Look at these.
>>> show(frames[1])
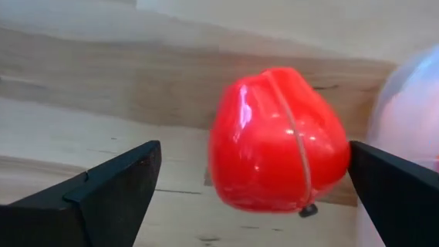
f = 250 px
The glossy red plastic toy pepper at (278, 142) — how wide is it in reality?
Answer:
About 54 millimetres.
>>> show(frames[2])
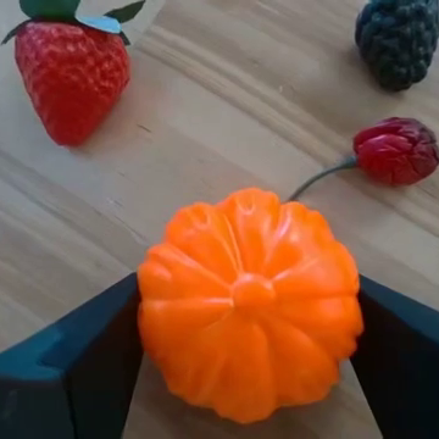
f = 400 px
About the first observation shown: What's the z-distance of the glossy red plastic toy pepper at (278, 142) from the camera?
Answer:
About 87 millimetres.
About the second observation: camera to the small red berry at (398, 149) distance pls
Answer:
About 103 millimetres.
